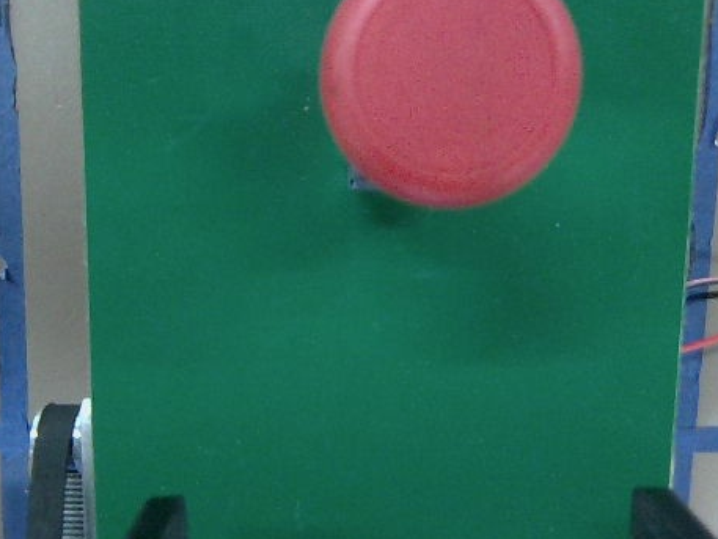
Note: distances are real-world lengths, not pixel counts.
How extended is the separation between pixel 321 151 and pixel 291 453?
76 mm

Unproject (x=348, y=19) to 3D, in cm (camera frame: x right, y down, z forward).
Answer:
(-0.2, -4.5, 12.9)

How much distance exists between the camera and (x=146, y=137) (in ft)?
0.56

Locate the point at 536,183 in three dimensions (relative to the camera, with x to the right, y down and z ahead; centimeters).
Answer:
(4.4, -2.1, 17.9)

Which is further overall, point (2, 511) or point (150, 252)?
point (2, 511)

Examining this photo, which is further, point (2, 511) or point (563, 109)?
point (2, 511)

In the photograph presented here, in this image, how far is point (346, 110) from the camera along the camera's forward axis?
129 millimetres

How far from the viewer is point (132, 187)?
0.17m

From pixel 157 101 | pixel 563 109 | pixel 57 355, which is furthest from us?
pixel 57 355

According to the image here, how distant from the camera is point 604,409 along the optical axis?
0.19 m

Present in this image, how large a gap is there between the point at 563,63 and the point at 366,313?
0.08m

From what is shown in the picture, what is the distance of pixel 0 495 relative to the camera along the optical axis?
260mm

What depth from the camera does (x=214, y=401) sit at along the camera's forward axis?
183 mm

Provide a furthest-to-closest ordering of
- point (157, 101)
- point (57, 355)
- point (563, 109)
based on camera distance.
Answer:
point (57, 355)
point (157, 101)
point (563, 109)

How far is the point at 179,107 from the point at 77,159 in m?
0.09

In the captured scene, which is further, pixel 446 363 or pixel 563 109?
pixel 446 363

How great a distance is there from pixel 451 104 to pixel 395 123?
0.41 inches

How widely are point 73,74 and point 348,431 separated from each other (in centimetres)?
14.9

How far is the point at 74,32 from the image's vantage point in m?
0.24

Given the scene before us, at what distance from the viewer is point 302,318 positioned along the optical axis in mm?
182

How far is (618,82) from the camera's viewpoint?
17.6 cm

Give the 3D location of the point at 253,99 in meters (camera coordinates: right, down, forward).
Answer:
(-0.025, -0.040, 0.172)

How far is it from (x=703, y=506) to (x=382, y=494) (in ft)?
0.48
